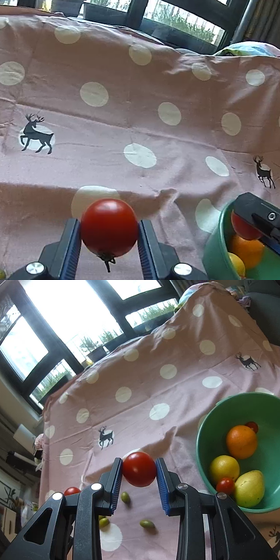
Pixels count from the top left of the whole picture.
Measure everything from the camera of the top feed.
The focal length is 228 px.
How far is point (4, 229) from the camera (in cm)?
24.2
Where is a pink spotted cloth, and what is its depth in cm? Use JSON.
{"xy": [21, 92], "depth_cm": 42.6}
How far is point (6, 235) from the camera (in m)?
0.238
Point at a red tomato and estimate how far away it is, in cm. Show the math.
Location: (109, 226)
Edge pixels: (94, 202), (123, 254)
Size in pixels = √((123 − 94)² + (254 − 202)²) = 60 px
Real size ≈ 3.2 cm
Depth = focal length × real size ÷ size in pixels = 228 × 3.2 ÷ 60 = 12.2 cm
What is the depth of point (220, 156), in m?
0.523
